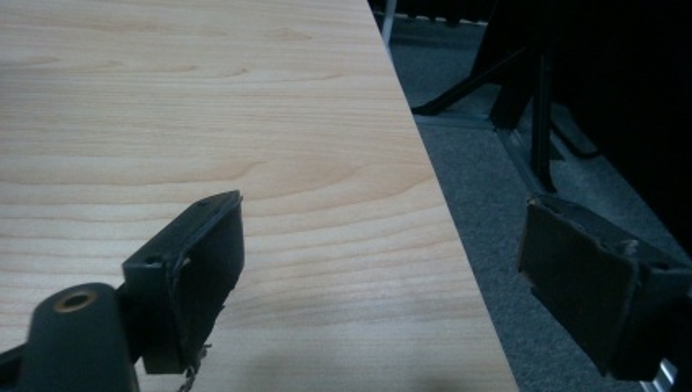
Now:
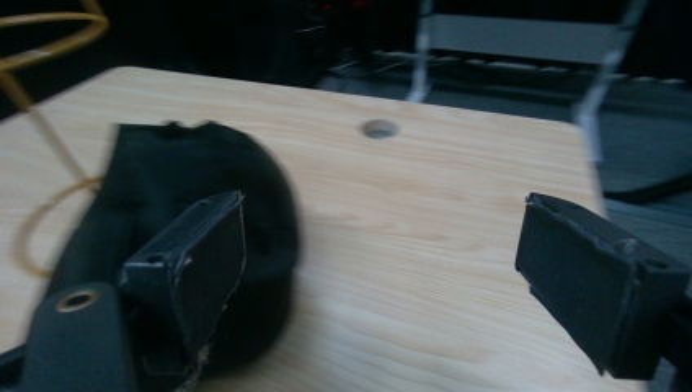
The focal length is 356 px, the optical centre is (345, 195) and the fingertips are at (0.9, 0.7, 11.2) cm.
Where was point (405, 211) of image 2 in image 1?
[140, 49]
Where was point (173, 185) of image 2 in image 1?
out of view
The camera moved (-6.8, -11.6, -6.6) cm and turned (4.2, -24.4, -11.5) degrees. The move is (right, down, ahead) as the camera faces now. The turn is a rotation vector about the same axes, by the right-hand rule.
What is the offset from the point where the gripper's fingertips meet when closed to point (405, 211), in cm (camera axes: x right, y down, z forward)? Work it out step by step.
Same point in image 1: (140, 49)
Lens distortion: small
With the camera's turn undone = (140, 49) rotated by (-4.2, 24.4, 11.5) degrees = (337, 75)
Parallax in y = 75 − 211 = -136 px
Pixels from centre = 75 − 195 = -120 px
Depth = (focal length × move down − pixels from centre × move ahead) ÷ parallax = (356 × (-11.6) − (-120) × (-6.6)) ÷ (-136) = (-4129.6 − 792) ÷ (-136) = -4921.6 ÷ (-136) = 36.2 cm
Right of the camera = (x − centre x) × depth ÷ focal length = (405 − 345) × 36.2 ÷ 356 = 6.1 cm
Down from the camera = (y − centre y) × depth ÷ focal length = (211 − 195) × 36.2 ÷ 356 = 1.6 cm
From the fingertips = (right, down, depth) − fingertips = (6.1, 1.6, 36.2) − (0.9, 0.7, 11.2) = (5.2, 0.9, 25.0) cm
Between the fingers? no
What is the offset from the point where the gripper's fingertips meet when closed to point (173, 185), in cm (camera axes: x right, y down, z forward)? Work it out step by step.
Same point in image 1: out of view, so can't triangulate
Estimated depth ≈ 19.0 cm
Right of the camera = (x − centre x) × depth ÷ focal length = (173 − 345) × 19.0 ÷ 356 = -9.2 cm
Down from the camera = (y − centre y) × depth ÷ focal length = (185 − 195) × 19.0 ÷ 356 = -0.5 cm
From the fingertips = (right, down, depth) − fingertips = (-9.2, -0.5, 19.0) − (0.9, 0.7, 11.2) = (-10.1, -1.2, 7.8) cm
Between the fingers? no
